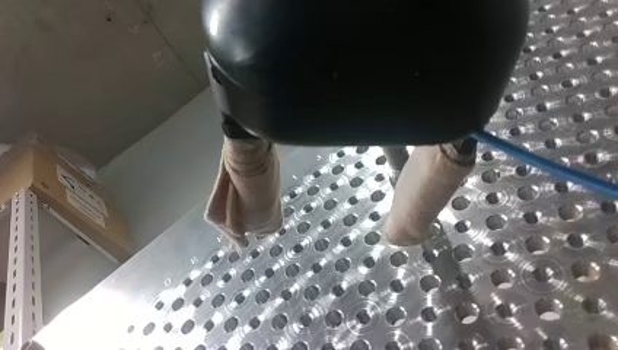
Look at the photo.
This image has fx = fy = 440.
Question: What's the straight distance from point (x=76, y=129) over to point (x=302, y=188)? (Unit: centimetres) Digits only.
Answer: 217.3

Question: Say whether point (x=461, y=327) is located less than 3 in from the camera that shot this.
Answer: No

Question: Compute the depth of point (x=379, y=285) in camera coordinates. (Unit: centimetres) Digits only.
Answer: 19.8

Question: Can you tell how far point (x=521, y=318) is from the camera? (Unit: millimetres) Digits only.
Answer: 161

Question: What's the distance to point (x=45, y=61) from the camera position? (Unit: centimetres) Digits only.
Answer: 194.7

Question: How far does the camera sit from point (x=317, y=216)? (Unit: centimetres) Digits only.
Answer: 24.9

